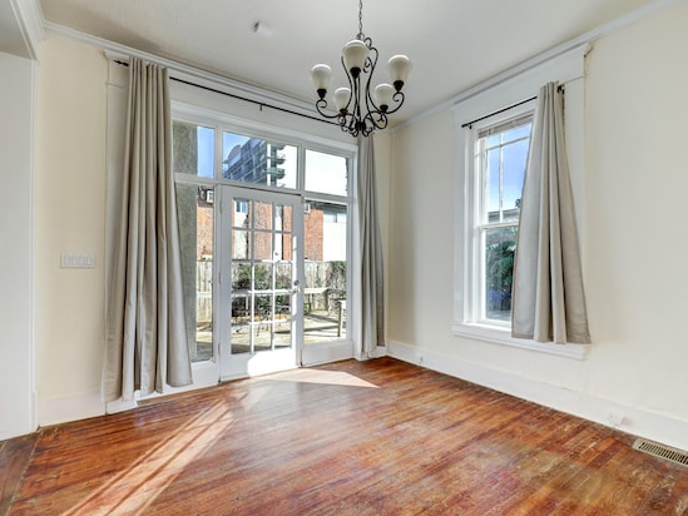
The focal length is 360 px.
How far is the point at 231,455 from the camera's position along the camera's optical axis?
7.43ft

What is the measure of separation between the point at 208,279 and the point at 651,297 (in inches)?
141

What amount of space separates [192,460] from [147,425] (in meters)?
0.69

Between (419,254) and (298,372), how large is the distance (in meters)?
1.96

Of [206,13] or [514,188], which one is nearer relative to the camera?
[206,13]

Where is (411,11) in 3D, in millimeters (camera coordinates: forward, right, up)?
(2626, 487, 1787)

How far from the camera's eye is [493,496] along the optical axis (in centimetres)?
195

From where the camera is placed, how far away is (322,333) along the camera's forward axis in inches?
171

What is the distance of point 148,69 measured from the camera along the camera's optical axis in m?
2.92

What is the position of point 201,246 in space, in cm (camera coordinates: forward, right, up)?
(342, -139, 12)

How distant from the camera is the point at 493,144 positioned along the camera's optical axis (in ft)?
12.3

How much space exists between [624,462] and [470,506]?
1.16 meters

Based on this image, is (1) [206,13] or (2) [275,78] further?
(2) [275,78]

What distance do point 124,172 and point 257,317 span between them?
1.84 m

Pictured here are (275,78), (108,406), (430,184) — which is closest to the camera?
(108,406)

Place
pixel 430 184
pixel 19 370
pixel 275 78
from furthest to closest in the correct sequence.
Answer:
1. pixel 430 184
2. pixel 275 78
3. pixel 19 370

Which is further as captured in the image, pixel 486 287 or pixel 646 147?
pixel 486 287

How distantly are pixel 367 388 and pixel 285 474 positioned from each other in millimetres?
1512

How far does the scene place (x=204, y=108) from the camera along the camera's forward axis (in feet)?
11.0

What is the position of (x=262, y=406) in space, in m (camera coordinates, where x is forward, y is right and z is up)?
(3.00, -0.69, -1.25)

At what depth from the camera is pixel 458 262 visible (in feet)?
12.8

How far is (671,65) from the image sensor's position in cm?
256

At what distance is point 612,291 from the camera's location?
2814mm
